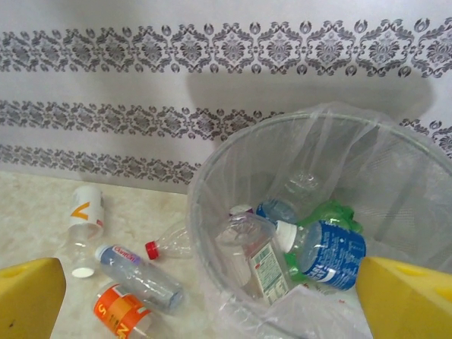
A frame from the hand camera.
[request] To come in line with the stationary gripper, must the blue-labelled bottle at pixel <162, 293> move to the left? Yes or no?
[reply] no
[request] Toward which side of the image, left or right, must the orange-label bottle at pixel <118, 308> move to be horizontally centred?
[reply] right
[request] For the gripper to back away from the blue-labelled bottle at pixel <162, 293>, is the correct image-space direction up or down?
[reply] up
